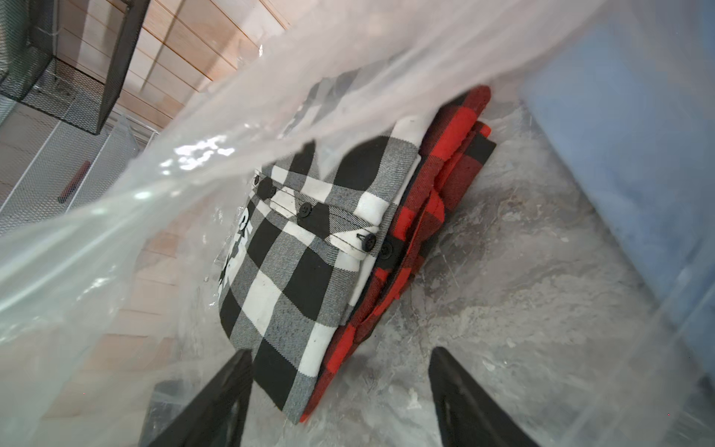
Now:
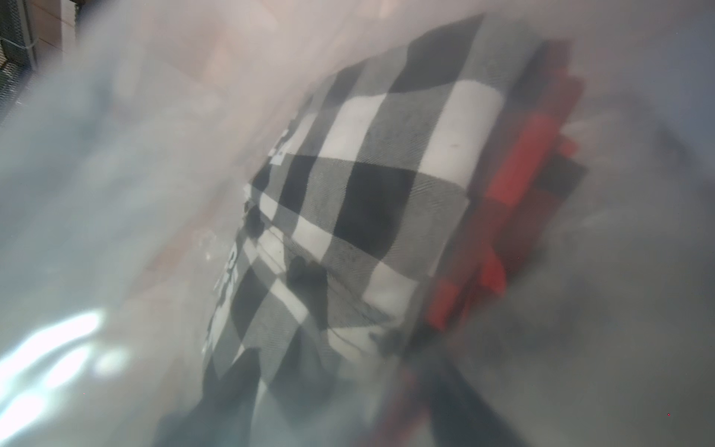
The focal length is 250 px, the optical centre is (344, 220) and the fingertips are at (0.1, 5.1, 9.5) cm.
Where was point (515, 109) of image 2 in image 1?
[450, 103]
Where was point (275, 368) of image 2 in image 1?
[288, 278]
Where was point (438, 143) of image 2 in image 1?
[403, 119]
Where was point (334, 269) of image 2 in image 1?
[334, 203]
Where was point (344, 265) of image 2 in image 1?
[341, 199]
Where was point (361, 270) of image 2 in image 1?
[353, 199]
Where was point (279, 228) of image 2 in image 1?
[290, 187]
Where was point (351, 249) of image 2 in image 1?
[345, 190]
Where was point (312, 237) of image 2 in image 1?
[317, 188]
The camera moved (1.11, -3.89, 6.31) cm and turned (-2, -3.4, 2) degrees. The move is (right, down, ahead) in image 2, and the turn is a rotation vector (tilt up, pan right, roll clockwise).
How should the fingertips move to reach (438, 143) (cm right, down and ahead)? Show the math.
Match in image 1: (403, 119)
Lens distortion: small, but non-square pixels can throw off triangulation
Estimated depth ≈ 11.3 cm
Right of the camera ≈ 4.3 cm
Down from the camera ≈ -3.3 cm
Offset = (right, down, depth) - fingertips = (4.3, -3.3, 11.3) - (0.1, 5.1, 9.5) = (4.2, -8.4, 1.8) cm
If I closed now, would that point be between the fingertips? no
